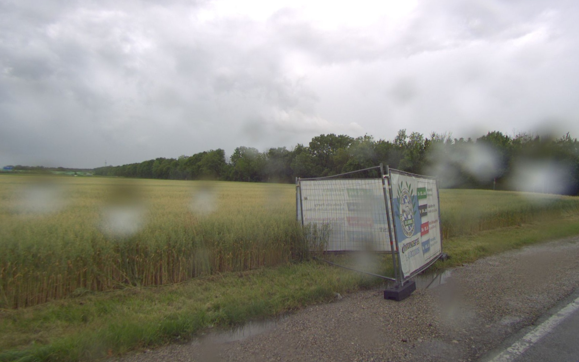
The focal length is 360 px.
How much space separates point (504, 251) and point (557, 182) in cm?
6779

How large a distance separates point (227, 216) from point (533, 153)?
73338 millimetres

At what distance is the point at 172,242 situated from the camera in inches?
256

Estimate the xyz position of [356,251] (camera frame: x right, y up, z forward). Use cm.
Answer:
(174, -175, 923)

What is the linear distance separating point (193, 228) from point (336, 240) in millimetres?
3546

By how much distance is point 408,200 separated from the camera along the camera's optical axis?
20.8 feet

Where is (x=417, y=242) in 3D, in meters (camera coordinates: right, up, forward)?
(2.32, -1.07, 6.44)

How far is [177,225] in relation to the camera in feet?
23.3

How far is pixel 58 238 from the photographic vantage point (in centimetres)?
544

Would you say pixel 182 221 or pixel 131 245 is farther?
pixel 182 221

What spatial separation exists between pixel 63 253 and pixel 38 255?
1.04 ft

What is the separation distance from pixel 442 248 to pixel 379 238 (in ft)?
6.71

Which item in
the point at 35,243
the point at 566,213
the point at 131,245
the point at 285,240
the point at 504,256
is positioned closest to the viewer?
the point at 35,243

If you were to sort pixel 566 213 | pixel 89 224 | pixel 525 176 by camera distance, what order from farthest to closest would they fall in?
pixel 525 176, pixel 566 213, pixel 89 224

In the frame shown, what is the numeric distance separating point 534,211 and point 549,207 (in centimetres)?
194

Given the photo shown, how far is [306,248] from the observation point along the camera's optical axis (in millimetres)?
8237

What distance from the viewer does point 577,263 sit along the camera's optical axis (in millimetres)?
7566

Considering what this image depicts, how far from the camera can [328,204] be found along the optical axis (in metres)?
8.93

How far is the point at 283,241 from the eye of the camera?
8.16 meters

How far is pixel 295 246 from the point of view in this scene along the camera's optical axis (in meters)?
8.24

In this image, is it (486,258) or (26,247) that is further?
(486,258)

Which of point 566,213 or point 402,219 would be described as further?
point 566,213

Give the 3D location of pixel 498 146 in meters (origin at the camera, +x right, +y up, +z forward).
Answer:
(39.86, 6.23, 68.65)
